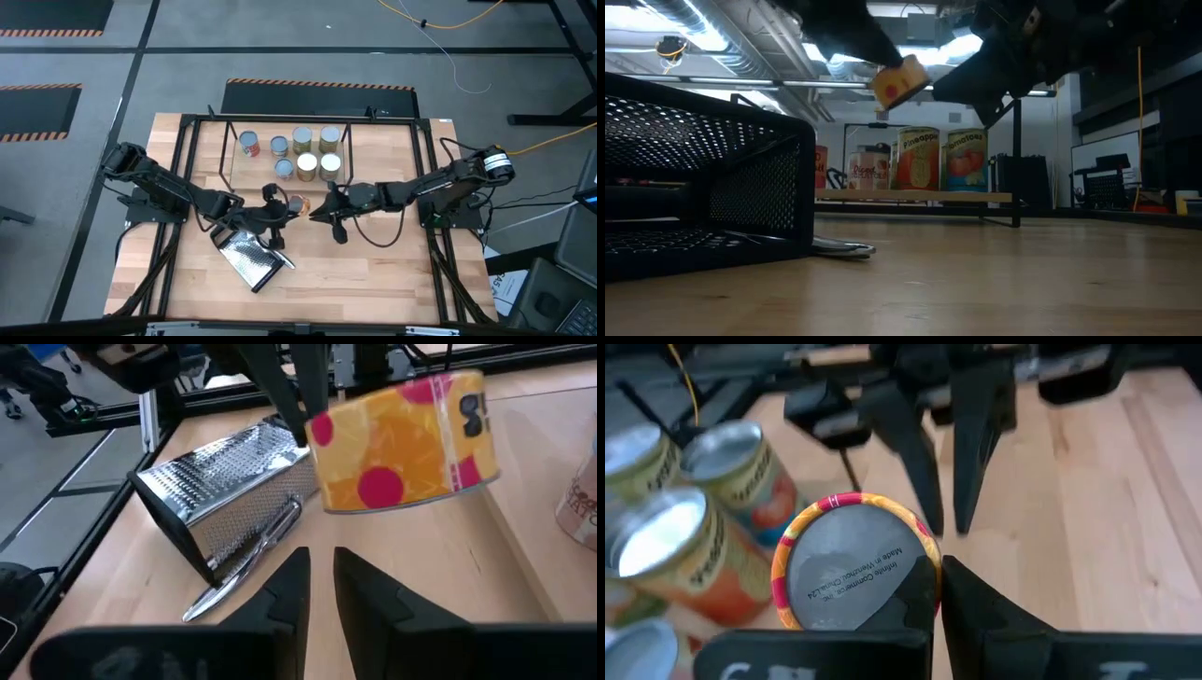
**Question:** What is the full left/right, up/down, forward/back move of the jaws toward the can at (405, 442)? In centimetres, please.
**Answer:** Right 1.9 cm, up 4.4 cm and back 1.0 cm.

